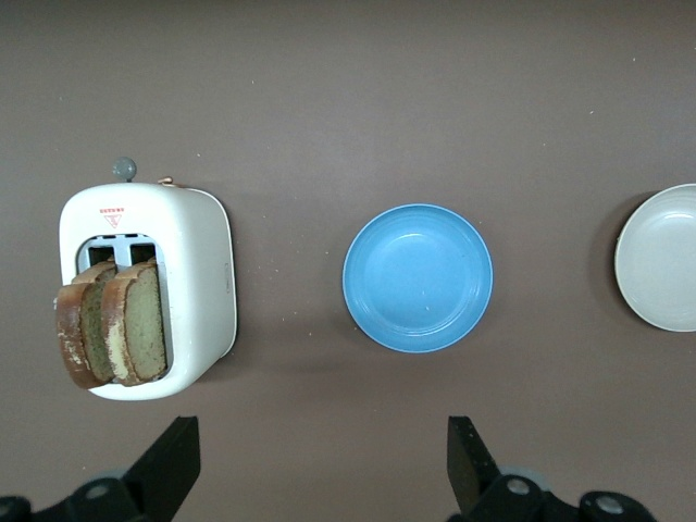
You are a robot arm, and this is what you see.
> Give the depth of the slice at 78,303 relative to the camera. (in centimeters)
Depth: 35.7 cm.
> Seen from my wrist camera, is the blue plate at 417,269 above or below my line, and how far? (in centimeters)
I'd say 2.1 cm up.
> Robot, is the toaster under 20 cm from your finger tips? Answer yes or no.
no
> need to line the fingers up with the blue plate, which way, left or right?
The blue plate? right.
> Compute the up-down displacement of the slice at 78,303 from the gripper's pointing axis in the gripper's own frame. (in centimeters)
Moving 1.2 cm up aligns it.
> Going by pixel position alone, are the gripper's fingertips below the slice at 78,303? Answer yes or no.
Yes.
